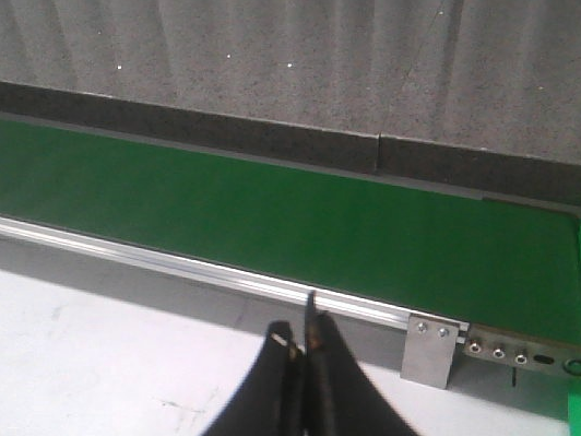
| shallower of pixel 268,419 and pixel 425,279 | pixel 268,419 |
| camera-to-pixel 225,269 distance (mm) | 415 |
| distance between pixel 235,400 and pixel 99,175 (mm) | 473 |
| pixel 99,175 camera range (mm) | 517 |
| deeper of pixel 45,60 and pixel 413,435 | pixel 45,60 |
